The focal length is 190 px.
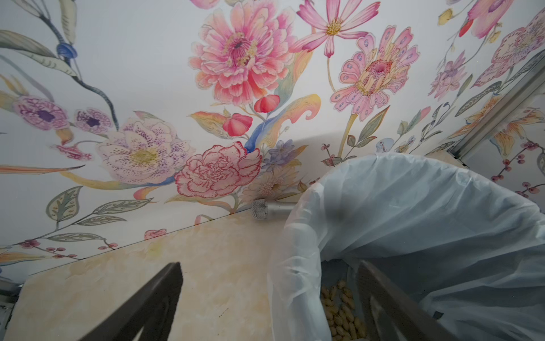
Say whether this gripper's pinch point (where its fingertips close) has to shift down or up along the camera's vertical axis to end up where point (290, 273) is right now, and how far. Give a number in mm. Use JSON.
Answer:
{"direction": "down", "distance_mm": 26}

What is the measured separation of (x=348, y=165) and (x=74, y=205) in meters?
0.40

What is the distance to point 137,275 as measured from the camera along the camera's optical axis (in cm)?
37.7

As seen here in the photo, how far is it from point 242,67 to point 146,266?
15.91 inches

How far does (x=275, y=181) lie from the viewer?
42.3cm

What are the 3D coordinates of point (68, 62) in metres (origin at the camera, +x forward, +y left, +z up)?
(0.179, 0.189, 0.091)

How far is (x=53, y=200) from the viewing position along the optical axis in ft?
0.91

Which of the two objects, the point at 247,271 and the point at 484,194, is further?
the point at 247,271

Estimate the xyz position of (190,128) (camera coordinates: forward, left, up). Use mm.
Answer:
(267, 111, 49)

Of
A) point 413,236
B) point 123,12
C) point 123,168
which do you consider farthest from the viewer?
point 123,168

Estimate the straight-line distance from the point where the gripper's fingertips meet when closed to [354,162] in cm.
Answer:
15.6

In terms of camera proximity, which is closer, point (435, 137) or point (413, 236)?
point (413, 236)

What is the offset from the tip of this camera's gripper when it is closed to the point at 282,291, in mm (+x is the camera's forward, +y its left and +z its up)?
(51, -9, -40)

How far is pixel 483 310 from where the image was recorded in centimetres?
19.7

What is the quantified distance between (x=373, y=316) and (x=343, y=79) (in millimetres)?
291

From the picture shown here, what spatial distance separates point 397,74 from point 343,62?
0.396 feet

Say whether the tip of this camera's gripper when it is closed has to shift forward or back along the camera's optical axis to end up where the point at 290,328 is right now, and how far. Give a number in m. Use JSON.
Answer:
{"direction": "forward", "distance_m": 0.041}

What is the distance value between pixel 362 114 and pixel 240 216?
0.33m

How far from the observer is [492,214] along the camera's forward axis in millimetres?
196

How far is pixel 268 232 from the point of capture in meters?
0.43

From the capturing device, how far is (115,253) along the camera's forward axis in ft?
1.32

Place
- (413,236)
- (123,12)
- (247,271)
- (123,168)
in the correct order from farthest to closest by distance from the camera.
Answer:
1. (247,271)
2. (123,168)
3. (413,236)
4. (123,12)

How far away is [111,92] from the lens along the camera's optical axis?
20.7 cm

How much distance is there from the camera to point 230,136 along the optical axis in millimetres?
300

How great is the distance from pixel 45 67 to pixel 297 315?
29.5 cm

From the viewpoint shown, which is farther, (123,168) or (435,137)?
(435,137)

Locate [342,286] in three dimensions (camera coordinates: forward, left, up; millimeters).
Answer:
(372, -142, -221)
